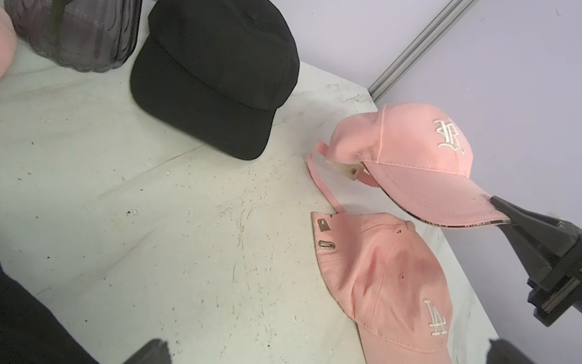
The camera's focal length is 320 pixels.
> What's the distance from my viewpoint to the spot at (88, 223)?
Around 11.1 in.
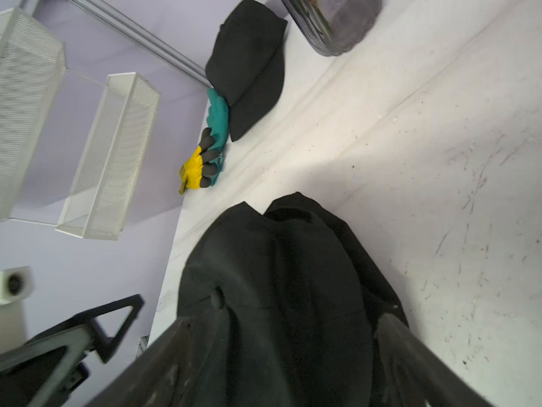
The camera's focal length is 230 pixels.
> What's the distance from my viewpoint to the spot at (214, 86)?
Around 19.3 in.
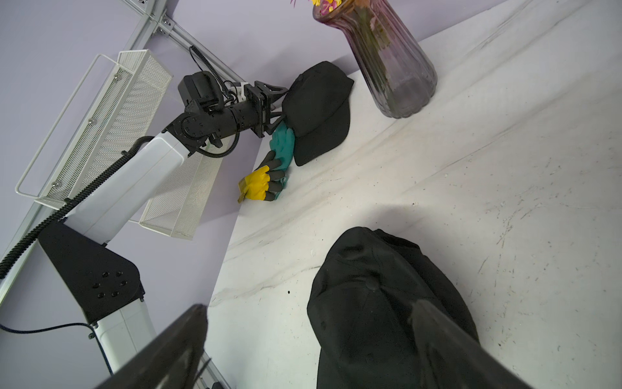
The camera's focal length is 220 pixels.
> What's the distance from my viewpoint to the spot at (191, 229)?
Around 20.3 in.
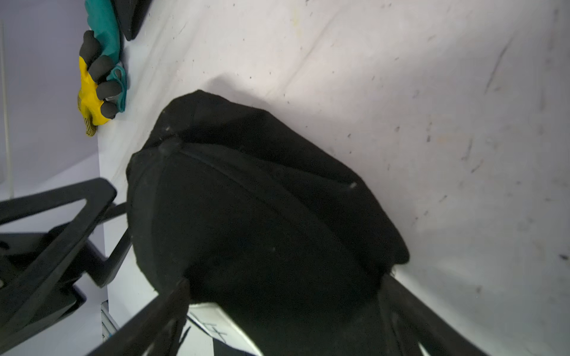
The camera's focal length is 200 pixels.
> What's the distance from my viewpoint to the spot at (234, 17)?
Around 6.7 in.
